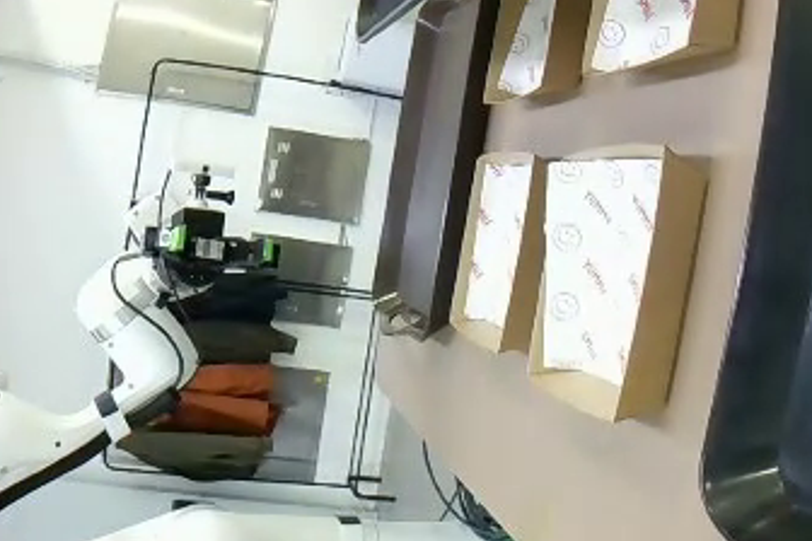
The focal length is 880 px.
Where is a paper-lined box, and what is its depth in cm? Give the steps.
Pixel: (622, 206)
Endpoints: (597, 415), (631, 145)
Apparent span = √((631 − 597)² + (415 − 145)²) = 272 px
Physical span ≈ 15.3 cm
Depth = focal length × physical span / apparent span = 880 × 15.3 / 272 = 49.5 cm
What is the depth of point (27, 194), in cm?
402.6
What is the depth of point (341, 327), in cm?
457.1
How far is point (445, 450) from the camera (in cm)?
80.2
